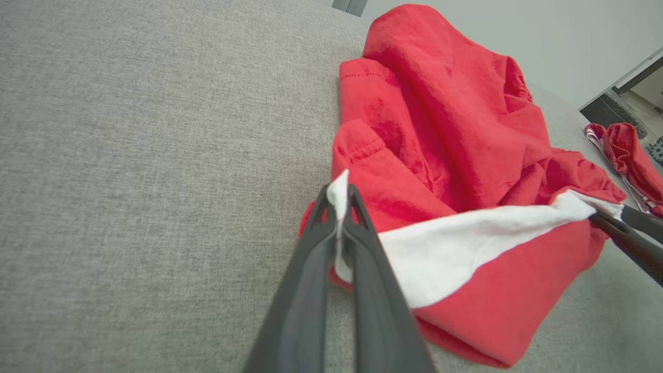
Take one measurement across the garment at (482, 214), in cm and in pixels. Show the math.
Actual size ≈ 21.1 cm
Endpoints: (355, 60), (554, 302)
Apparent size = √((554 - 355)² + (302 - 60)²) = 313 px
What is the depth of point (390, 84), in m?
0.181
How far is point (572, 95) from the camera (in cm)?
88.9
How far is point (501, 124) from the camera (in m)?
0.194
